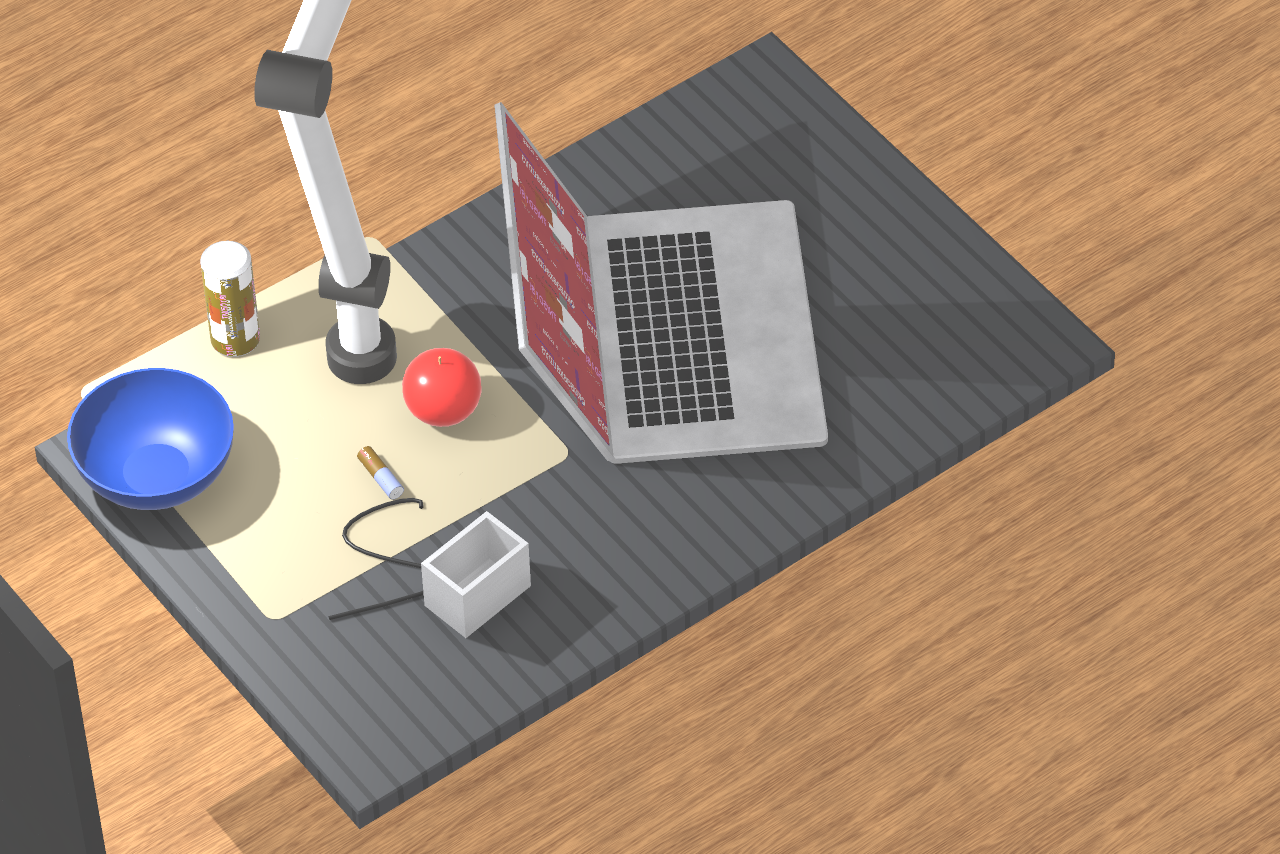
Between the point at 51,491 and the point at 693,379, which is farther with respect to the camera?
the point at 51,491

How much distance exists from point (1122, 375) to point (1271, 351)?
7.37 inches

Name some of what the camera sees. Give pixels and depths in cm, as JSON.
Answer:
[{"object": "bin", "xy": [476, 574], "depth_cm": 533.8}, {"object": "battery", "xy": [380, 472], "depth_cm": 540.5}]

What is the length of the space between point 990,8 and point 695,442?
147.5 cm

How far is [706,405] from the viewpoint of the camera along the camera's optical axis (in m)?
5.461

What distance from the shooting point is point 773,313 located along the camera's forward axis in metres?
5.541

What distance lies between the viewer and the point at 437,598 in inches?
208.01

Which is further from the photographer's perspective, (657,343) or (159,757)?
(159,757)

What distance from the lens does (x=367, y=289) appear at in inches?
212.34

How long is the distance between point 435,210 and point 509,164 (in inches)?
43.51

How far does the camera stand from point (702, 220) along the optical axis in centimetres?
562.7

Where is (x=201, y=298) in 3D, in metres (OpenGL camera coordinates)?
(-0.543, 0.159, -6.450)

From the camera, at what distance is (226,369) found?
18.116 ft

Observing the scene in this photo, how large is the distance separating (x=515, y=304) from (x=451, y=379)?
146 millimetres

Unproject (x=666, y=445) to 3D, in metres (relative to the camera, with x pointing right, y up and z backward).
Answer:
(0.028, -0.019, -5.430)

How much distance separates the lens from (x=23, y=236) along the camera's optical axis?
21.393ft

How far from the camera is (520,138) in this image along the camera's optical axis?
5.504 meters
